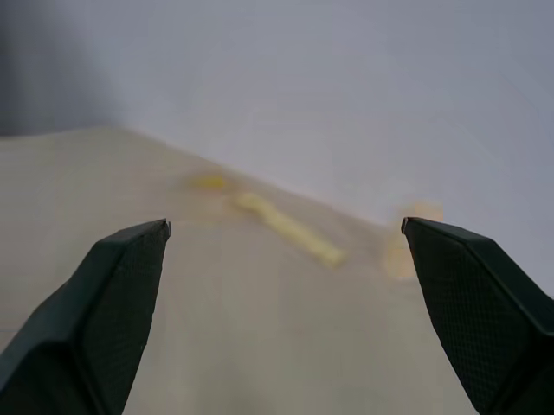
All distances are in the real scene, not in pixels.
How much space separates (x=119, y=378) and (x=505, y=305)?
75 mm

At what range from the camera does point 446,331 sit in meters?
0.079

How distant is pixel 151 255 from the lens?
88 millimetres

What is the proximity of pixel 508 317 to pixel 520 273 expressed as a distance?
1.0 centimetres

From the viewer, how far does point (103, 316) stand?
0.202ft

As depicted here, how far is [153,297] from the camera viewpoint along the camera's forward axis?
91mm

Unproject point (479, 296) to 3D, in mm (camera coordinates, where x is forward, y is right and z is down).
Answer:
(68, 41, 18)

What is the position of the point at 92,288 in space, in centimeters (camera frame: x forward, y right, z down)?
(6.2, -3.3, 1.5)

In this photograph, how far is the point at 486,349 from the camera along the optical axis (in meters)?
0.066

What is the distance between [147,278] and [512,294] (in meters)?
0.079

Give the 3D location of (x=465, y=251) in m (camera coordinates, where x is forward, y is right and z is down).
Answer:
(0.073, 0.041, 0.009)

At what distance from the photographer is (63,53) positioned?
869mm

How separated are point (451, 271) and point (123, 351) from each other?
7.3cm

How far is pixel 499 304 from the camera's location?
63 millimetres

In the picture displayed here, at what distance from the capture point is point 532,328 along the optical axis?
0.057m

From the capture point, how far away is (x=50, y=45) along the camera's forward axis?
0.871 meters
